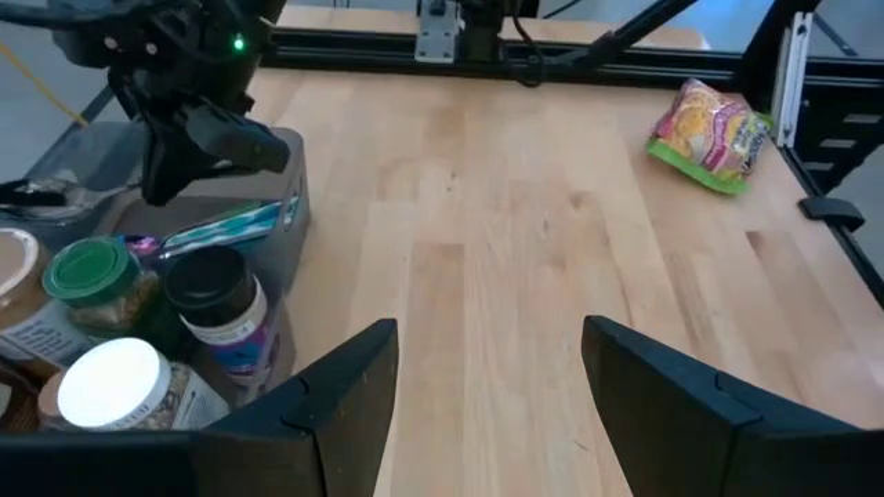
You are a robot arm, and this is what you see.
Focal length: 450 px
> In the camera's view, would moving the gripper a little to the left bring it sideways nearer to the spice jar at (x=127, y=391)?
Yes.
> Of the two upright gridlines in a rule-of-thirds overlay, which one, left or right, is closer to the green-lidded jar at (x=97, y=278)?
Left.
> Pushing the green-lidded jar at (x=97, y=278) from its left side in the image, would it travel toward the edge or the middle of the photo?
The middle.
